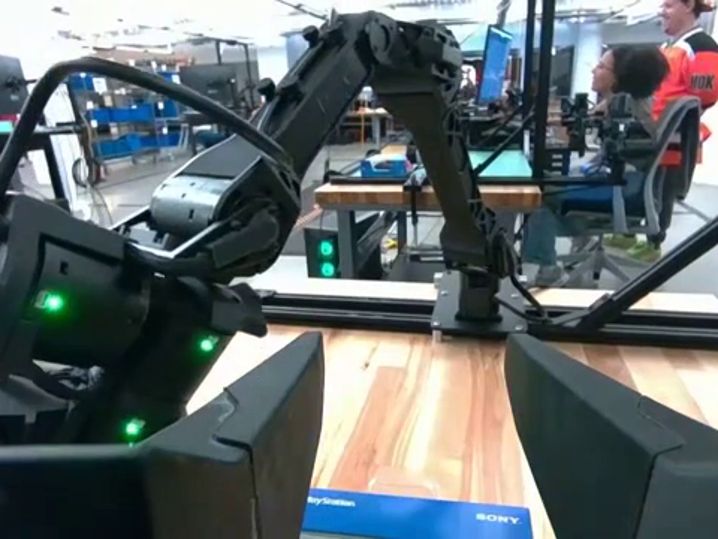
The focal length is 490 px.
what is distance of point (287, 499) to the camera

Depth: 3.0 inches.

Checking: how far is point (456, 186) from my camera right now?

It's roughly 20.5 inches from the lens.

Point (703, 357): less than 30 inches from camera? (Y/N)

Y.

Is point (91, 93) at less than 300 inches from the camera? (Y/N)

Y.

